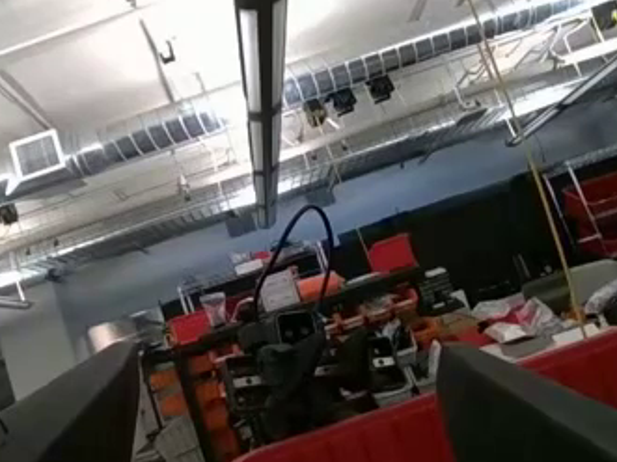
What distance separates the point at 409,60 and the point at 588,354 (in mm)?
3884

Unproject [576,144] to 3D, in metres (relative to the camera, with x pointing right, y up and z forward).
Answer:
(2.222, 0.718, 5.433)

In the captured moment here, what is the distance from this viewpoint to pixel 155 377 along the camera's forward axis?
2737mm

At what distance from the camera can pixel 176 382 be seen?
8.645 feet

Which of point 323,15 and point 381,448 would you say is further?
point 323,15

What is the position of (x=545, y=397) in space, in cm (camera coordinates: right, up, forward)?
(3.1, -2.2, 8.3)

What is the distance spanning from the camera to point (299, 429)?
0.606m

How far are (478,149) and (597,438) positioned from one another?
550.0 centimetres

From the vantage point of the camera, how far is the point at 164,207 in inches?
194.61

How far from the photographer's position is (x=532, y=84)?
516.7 centimetres

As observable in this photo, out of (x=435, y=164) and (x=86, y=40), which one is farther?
(x=435, y=164)

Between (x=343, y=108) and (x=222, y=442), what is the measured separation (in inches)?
115.65

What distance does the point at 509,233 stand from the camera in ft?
15.835

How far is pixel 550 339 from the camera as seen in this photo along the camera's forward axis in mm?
2378

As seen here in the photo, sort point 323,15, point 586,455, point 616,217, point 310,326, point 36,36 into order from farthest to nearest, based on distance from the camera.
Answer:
point 616,217, point 323,15, point 36,36, point 310,326, point 586,455

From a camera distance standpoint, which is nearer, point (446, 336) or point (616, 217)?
point (446, 336)

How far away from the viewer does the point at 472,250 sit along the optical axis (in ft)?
15.680

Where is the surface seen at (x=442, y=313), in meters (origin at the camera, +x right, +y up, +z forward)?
(0.575, -0.366, 2.722)

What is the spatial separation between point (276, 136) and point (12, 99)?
163.6 cm

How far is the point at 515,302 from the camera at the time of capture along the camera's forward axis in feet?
8.947

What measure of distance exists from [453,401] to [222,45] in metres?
3.838

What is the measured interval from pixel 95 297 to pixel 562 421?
207.91 inches

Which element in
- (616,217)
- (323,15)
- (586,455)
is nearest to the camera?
(586,455)
